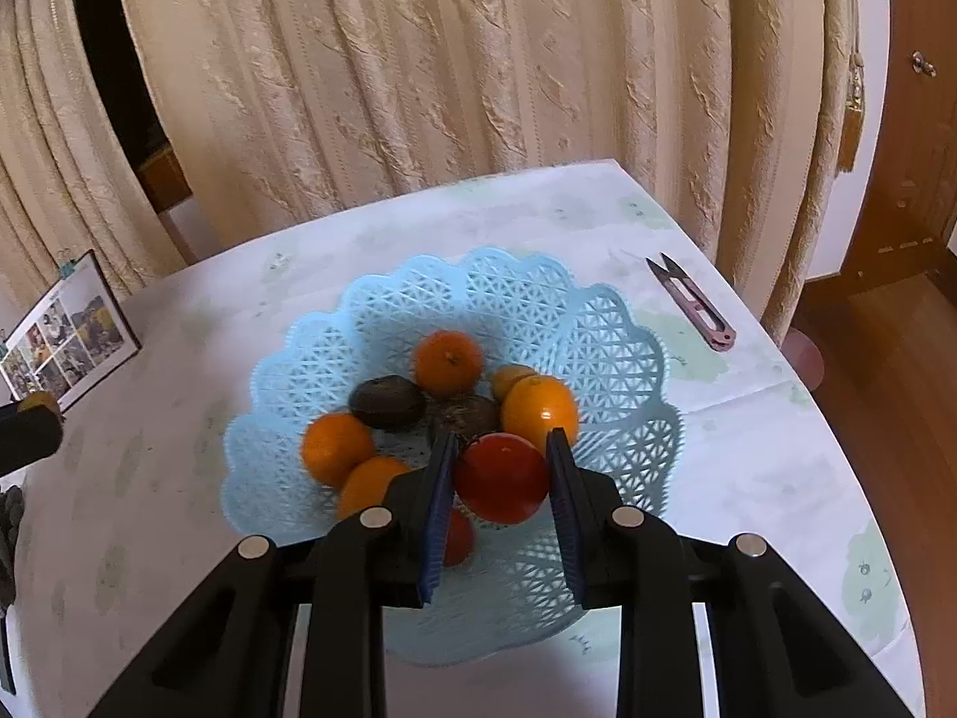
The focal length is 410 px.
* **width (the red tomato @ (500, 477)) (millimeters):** 27
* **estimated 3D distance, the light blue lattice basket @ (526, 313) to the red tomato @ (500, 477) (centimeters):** 13.7
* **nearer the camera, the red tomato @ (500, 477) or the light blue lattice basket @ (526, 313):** red tomato
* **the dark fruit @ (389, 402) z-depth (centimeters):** 20.8
